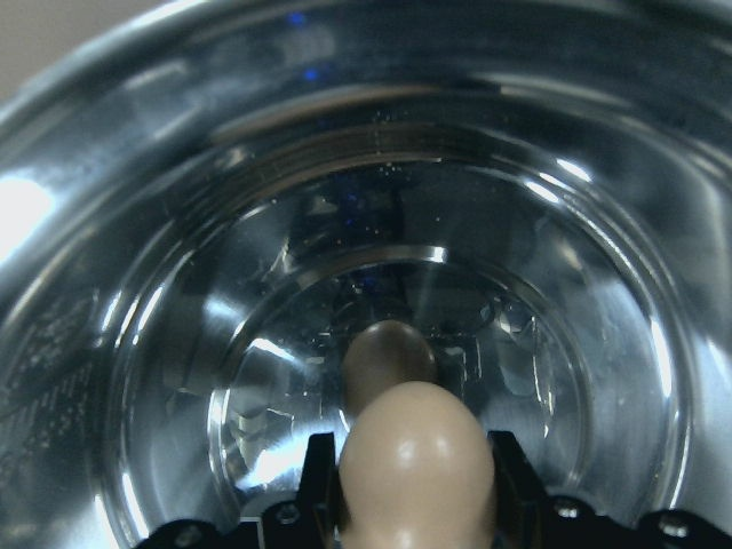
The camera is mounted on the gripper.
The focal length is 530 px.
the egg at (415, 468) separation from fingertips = 35 mm.
